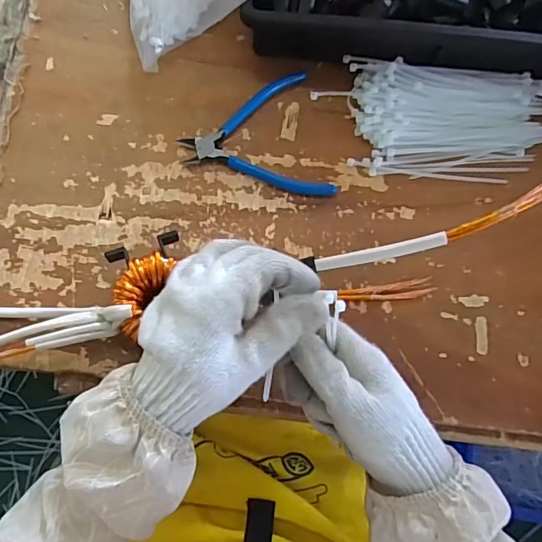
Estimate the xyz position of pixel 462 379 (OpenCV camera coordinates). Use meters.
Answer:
(0.158, 0.094, 0.431)

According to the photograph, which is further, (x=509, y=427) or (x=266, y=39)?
(x=266, y=39)

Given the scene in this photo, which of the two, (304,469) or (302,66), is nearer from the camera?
(304,469)

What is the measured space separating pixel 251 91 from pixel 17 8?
0.871 feet

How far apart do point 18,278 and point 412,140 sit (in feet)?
1.268

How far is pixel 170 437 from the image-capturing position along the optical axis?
0.277 metres

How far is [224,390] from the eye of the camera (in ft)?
0.931

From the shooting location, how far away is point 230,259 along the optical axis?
1.021ft

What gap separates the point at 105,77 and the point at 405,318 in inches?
14.72

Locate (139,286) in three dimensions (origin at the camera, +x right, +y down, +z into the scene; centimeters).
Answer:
(-10.7, 1.4, 38.2)

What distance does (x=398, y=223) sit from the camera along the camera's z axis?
0.468m

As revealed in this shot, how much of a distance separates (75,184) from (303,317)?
28.2 centimetres

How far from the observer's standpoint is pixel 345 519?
425 mm

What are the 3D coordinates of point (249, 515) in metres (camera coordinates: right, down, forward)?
(-0.021, 0.217, 0.419)

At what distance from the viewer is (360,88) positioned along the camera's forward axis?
0.496 metres

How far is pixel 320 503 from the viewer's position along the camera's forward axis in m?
0.438

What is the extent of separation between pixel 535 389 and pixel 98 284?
1.269 ft

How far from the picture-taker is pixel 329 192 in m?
0.471

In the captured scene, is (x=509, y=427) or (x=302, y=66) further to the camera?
(x=302, y=66)

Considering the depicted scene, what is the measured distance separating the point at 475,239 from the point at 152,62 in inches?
13.85

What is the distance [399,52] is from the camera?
19.17 inches
